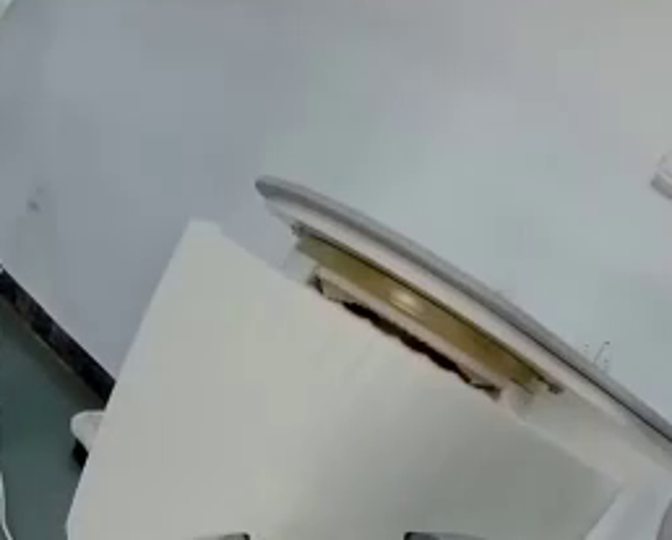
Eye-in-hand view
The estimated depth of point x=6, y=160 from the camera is 143 cm.
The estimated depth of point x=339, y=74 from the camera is 107 cm.
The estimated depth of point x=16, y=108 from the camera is 148 cm.
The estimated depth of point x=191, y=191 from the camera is 113 cm.
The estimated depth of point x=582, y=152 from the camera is 88 cm.
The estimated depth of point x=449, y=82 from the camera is 99 cm.
